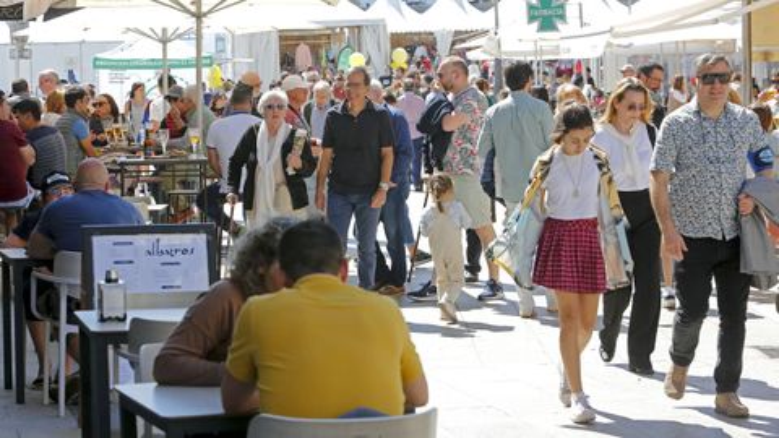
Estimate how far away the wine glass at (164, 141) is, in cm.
1654.7
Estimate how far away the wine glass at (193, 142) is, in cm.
1606.2
